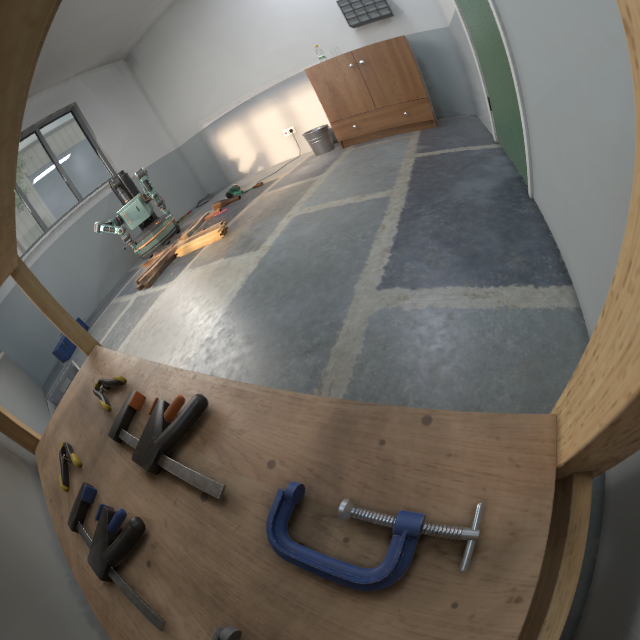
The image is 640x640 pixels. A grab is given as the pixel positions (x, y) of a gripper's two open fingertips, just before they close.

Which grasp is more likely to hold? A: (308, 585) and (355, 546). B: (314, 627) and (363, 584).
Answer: A

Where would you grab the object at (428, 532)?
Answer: [[348, 597], [360, 553]]

